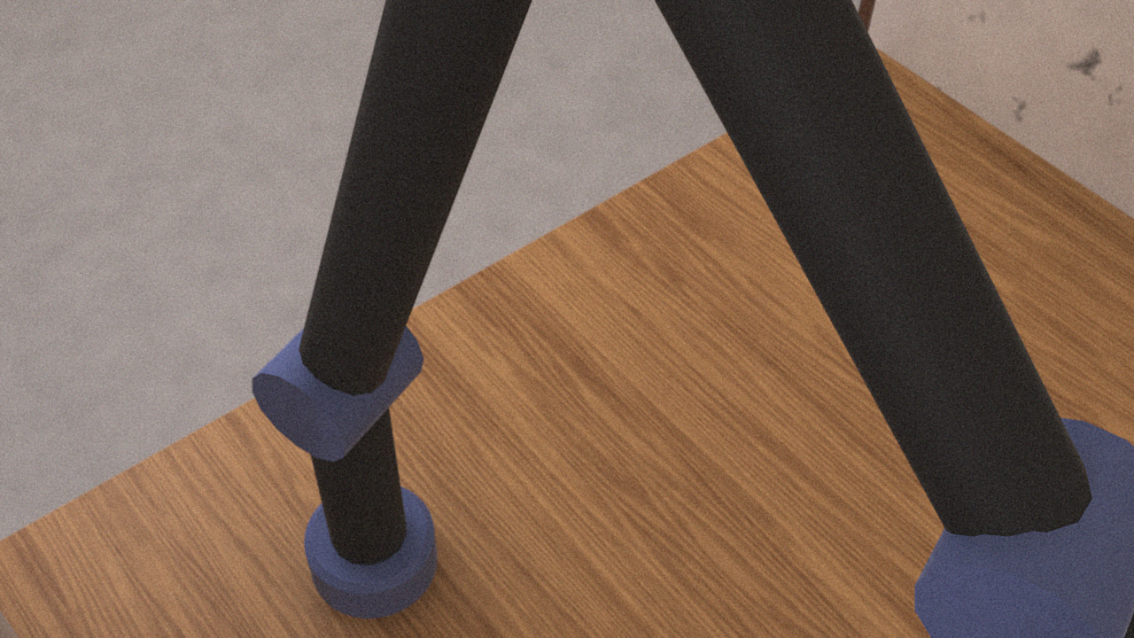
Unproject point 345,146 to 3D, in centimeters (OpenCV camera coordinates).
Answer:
(-32.3, -25.1, 187.4)

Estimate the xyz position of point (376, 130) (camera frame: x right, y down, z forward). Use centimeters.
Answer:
(-6.0, -6.0, 40.9)

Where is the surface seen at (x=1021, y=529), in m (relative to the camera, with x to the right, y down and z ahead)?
(0.119, 0.055, 0.335)

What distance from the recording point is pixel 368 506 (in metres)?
0.634

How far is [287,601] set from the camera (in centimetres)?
70.0

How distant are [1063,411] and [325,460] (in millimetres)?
460

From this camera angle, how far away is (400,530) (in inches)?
26.54

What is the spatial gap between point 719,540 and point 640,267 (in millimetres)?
213

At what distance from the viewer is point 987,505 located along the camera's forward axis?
334 millimetres

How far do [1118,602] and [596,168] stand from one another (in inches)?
61.06

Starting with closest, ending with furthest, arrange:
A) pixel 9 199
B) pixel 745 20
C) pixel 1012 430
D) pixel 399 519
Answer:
pixel 745 20
pixel 1012 430
pixel 399 519
pixel 9 199

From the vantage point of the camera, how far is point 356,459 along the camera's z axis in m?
0.602

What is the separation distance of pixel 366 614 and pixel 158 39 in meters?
1.563

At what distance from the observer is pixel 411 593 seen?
687 millimetres

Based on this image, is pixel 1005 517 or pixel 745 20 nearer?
pixel 745 20

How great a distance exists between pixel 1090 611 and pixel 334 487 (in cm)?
38.4

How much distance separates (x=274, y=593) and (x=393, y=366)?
0.200 metres

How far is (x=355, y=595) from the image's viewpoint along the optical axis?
67.1 cm

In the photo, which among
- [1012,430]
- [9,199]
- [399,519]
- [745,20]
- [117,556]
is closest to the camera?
[745,20]

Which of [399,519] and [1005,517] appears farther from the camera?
[399,519]

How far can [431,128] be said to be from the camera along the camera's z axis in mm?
398

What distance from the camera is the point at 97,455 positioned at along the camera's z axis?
1.519 metres
